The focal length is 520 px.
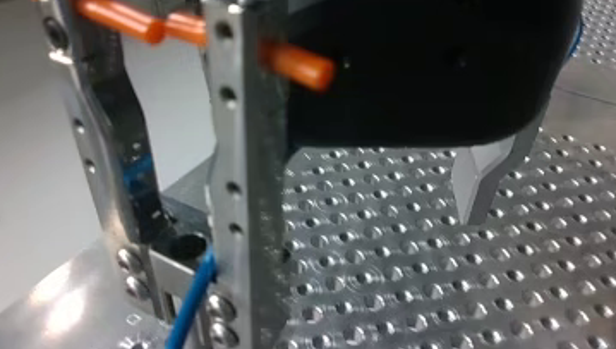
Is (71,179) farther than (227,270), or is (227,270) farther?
(71,179)

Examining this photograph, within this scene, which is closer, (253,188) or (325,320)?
(253,188)

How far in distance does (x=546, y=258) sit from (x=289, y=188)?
0.453 ft

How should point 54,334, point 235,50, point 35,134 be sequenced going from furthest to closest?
point 35,134, point 54,334, point 235,50

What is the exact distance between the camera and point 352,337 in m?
0.217

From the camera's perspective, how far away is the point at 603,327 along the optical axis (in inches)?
8.76

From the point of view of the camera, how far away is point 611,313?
0.750 feet

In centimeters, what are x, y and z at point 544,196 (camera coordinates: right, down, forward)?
(13.4, 1.3, 29.2)

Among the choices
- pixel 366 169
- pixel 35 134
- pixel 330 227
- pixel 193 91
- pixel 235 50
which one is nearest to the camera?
pixel 235 50

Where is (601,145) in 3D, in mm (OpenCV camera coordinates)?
(191, -19, 335)

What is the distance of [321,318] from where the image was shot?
22.4cm

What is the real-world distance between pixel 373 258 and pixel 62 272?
143 millimetres

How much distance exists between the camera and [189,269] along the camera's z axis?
7.8 cm

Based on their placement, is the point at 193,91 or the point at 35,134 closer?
the point at 35,134

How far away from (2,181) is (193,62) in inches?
31.13

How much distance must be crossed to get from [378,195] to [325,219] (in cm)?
3.8

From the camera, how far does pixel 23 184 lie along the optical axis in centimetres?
140.6

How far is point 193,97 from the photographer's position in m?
1.768

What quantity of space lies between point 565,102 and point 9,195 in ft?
4.530

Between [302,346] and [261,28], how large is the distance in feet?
0.603

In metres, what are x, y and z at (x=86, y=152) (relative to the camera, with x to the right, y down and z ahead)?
(-0.031, -0.003, 0.075)

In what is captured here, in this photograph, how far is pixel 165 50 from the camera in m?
2.028

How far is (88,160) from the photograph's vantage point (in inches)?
3.04
